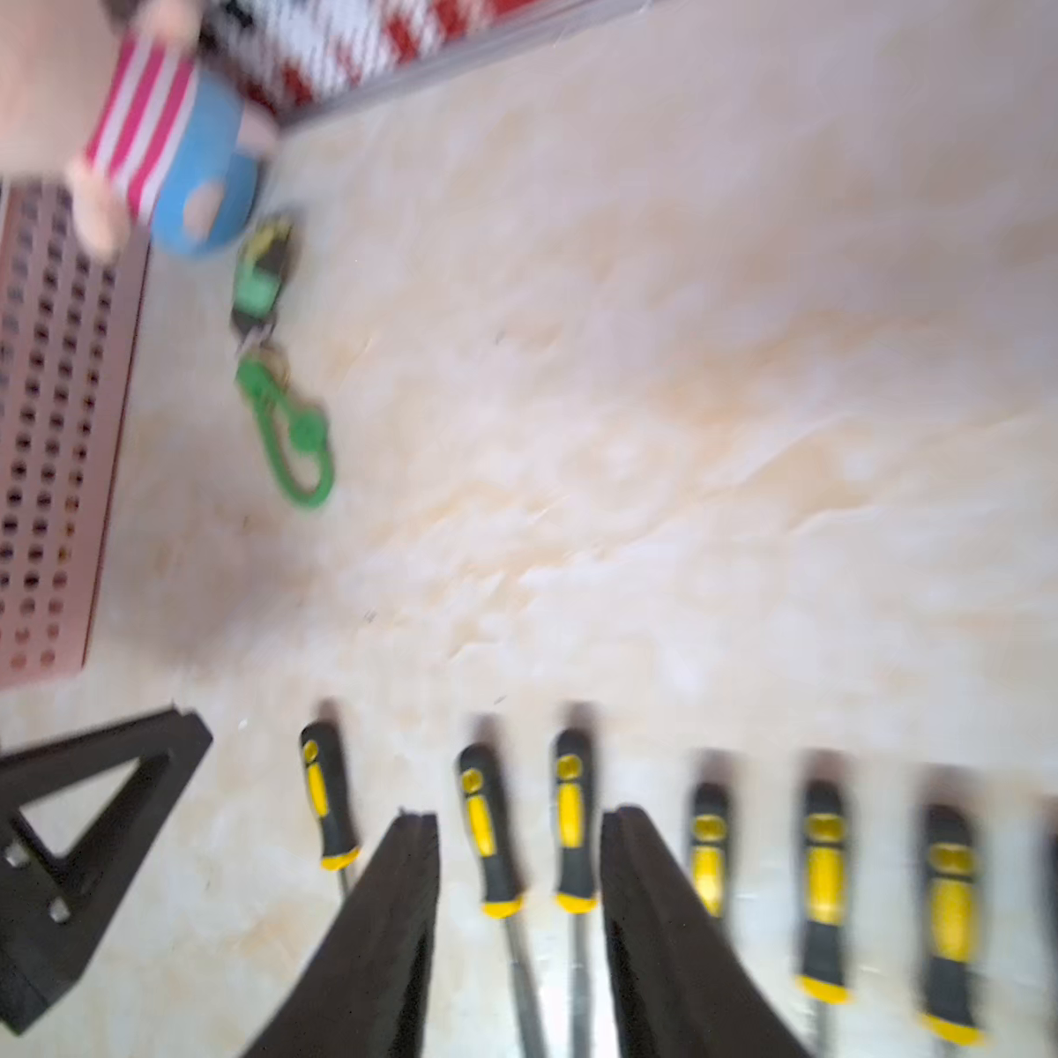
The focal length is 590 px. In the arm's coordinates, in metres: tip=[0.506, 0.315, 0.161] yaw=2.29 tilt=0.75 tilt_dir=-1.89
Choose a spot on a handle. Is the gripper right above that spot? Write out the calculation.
Handle: at (480, 765)
Going straight down, the gripper lands at: (677, 729)
Offset right in the picture: about -0.077 m
Offset up in the picture: about -0.016 m
Picture right, in the arm's axes = (cos(yaw), sin(yaw)) = (cos(2.29), sin(2.29)) = (-0.659, 0.752)
Picture up, in the arm's axes = (-sin(yaw), cos(yaw)) = (-0.752, -0.659)
Move = offset right * picture right + offset up * picture up = -0.077 * (-0.659, 0.752) + (-0.016) * (-0.752, -0.659) = (0.063, -0.047) m
New position = tip + move = (0.506, 0.315) + (0.063, -0.047) = (0.569, 0.268) m
Distance to move = sqrt(0.063^2 + (-0.047)^2) = 0.079 m
Lined up (within 0.02 m)? 0.079 >= 0.02, so no
